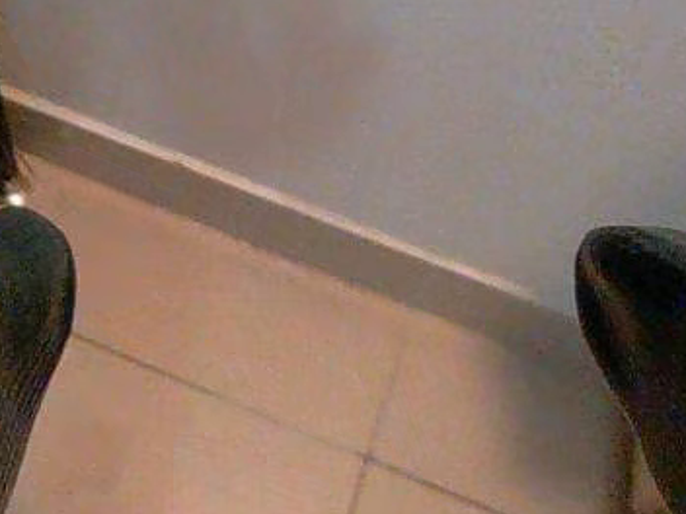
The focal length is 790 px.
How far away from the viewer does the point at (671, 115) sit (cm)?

58.1

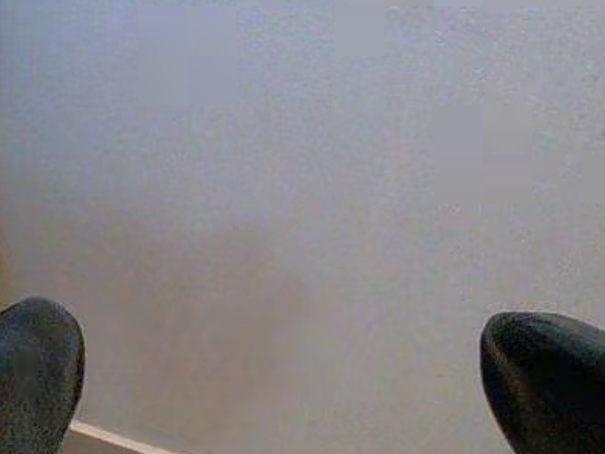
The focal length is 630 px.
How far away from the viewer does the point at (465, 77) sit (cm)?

46.9

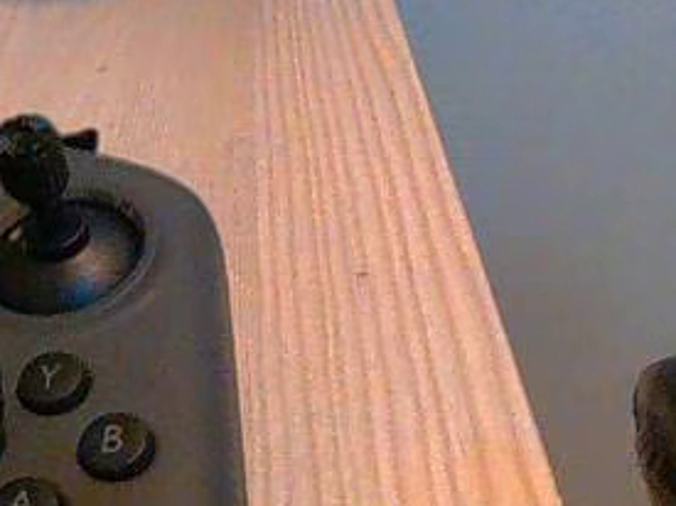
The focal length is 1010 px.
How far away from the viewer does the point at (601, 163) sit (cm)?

59.4

